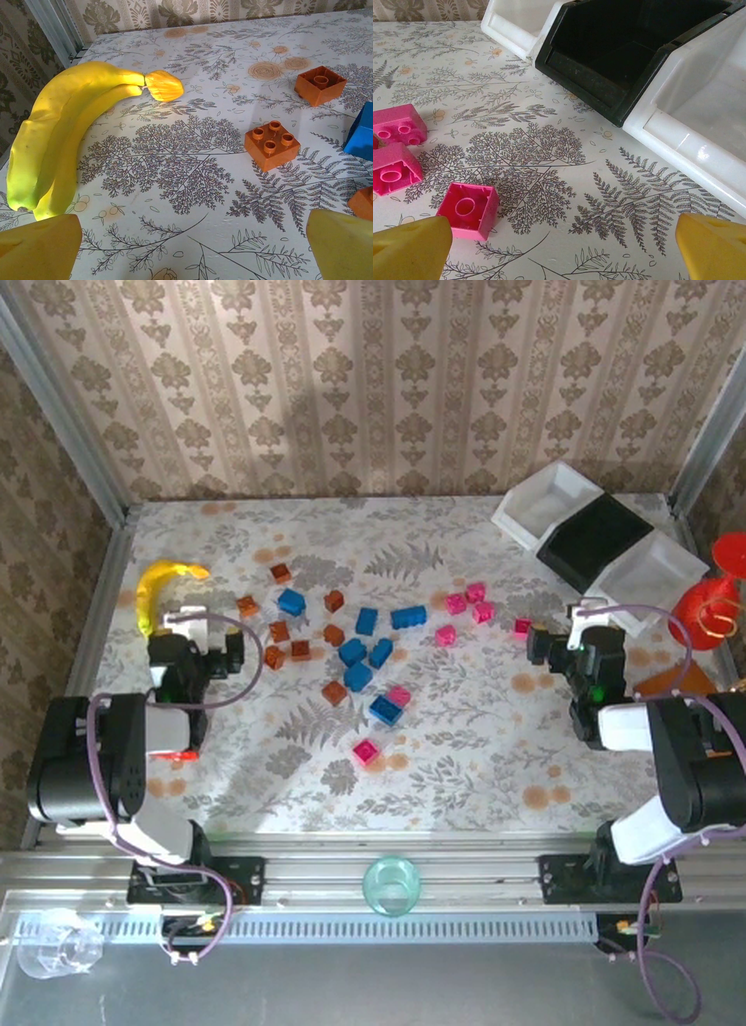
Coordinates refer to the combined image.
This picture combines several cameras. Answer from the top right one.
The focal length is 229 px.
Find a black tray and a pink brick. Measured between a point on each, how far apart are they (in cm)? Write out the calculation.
Black tray: at (588, 70), depth: about 20.7 cm
Pink brick: at (468, 210), depth: about 15.4 cm
Difference across the image: about 14.2 cm
Depth difference = 20.7 - 15.4 = 5.3 cm
Total distance = sqrt(difference across the image^2 + depth difference^2) = sqrt(14.2^2 + 5.3^2) = 15.2 cm
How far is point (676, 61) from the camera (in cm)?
16.6
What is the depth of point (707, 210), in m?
0.171
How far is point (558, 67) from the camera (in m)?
0.229
